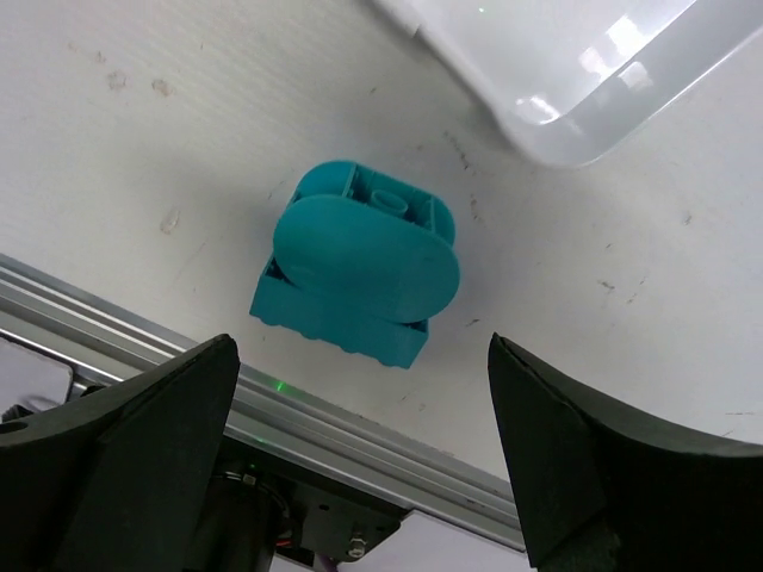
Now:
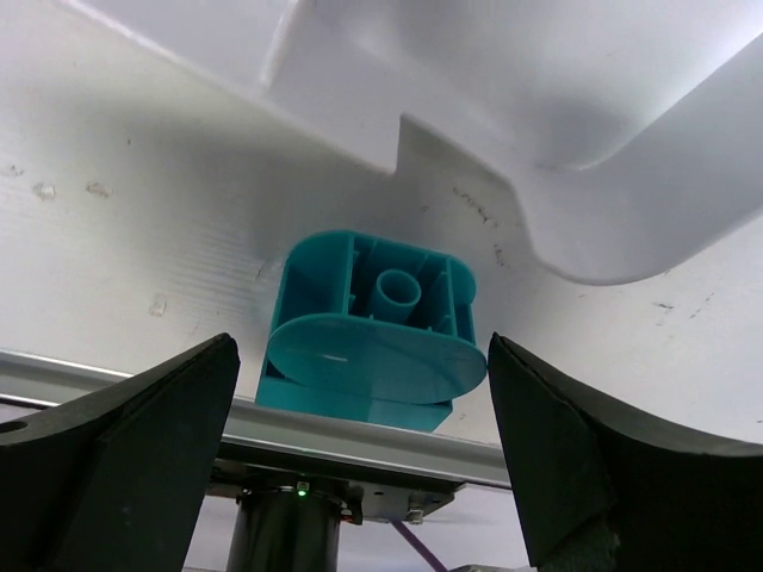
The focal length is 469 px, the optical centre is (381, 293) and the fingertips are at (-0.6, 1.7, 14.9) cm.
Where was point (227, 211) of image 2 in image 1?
[260, 126]
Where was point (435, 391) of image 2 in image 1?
[414, 304]
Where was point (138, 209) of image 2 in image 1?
[188, 112]
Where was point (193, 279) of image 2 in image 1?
[211, 195]
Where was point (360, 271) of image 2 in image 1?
[358, 194]
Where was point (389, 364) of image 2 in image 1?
[374, 262]
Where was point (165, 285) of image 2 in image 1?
[183, 198]
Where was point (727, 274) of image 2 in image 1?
[656, 256]
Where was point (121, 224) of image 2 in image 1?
[167, 125]
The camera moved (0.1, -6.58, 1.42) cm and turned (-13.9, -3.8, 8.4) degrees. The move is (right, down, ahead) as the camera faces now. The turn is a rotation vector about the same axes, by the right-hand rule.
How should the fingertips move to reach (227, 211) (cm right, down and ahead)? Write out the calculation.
Same point in image 1: (260, 126)
Lens distortion: small
With the camera's turn undone = (260, 126) rotated by (13.9, 3.8, -8.4) degrees = (246, 8)
Disparity in y = 8 − 211 = -203 px
Pixels from centre = 8 − 293 = -285 px
Depth = (focal length × move down − pixels from centre × move ahead) ÷ disparity = (469 × (-6.58) − (-285) × 1.42) ÷ (-203) = (-3086.02 − (-404.7)) ÷ (-203) = -2681.32 ÷ (-203) = 13.2 cm
Right of the camera = (x − centre x) × depth ÷ focal length = (227 − 381) × 13.2 ÷ 469 = -4.3 cm
Down from the camera = (y − centre y) × depth ÷ focal length = (211 − 293) × 13.2 ÷ 469 = -2.3 cm
From the fingertips = (right, down, depth) − fingertips = (-4.3, -2.3, 13.2) − (-0.6, 1.7, 14.9) = (-3.7, -4.0, -1.7) cm
Would closing now pinch that exact spot? no
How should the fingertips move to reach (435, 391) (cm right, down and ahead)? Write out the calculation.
Same point in image 1: (414, 304)
Lens distortion: small
With the camera's turn undone = (414, 304) rotated by (13.9, 3.8, -8.4) degrees = (439, 181)
Disparity in y = 181 − 391 = -210 px
Pixels from centre = 181 − 293 = -112 px
Depth = (focal length × move down − pixels from centre × move ahead) ÷ disparity = (469 × (-6.58) − (-112) × 1.42) ÷ (-210) = (-3086.02 − (-159.04)) ÷ (-210) = -2926.98 ÷ (-210) = 13.9 cm
Right of the camera = (x − centre x) × depth ÷ focal length = (435 − 381) × 13.9 ÷ 469 = 1.6 cm
Down from the camera = (y − centre y) × depth ÷ focal length = (391 − 293) × 13.9 ÷ 469 = 2.9 cm
From the fingertips = (right, down, depth) − fingertips = (1.6, 2.9, 13.9) − (-0.6, 1.7, 14.9) = (2.2, 1.2, -1.0) cm
Would closing now pinch that exact spot? maybe
